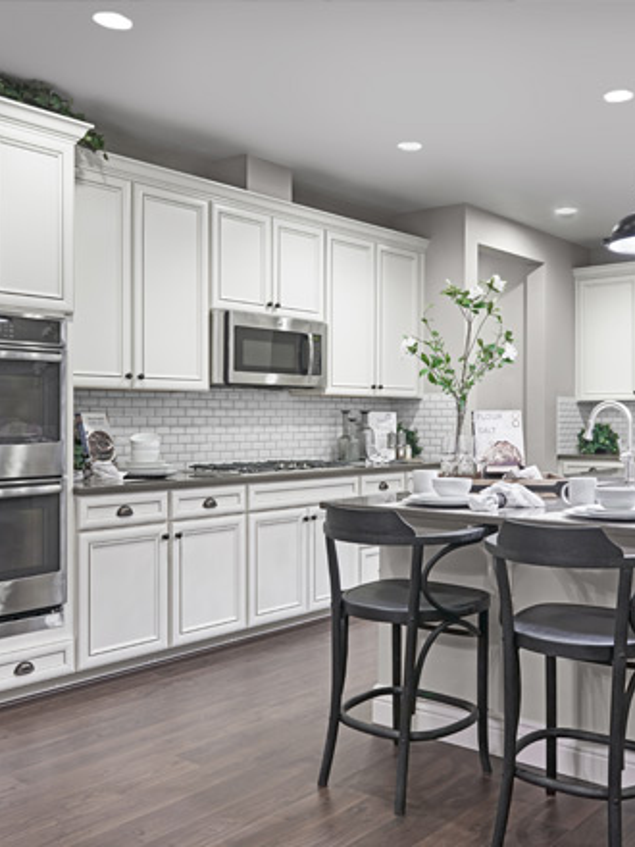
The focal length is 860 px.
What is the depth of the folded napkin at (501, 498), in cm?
312.5
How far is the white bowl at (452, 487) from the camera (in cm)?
314.8
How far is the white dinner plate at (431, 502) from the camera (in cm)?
314.3
